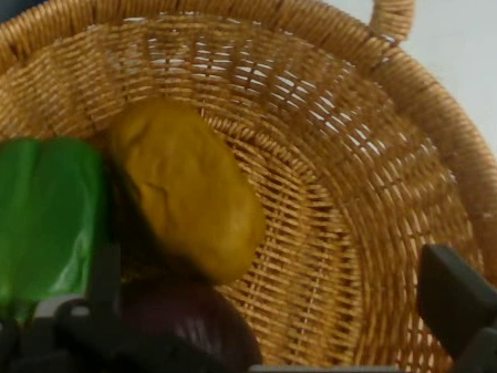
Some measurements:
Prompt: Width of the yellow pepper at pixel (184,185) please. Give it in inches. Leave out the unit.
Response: 1.9

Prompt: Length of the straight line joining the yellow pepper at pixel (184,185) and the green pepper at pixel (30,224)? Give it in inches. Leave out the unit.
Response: 2.6

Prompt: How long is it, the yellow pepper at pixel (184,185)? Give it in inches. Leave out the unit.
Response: 3.6

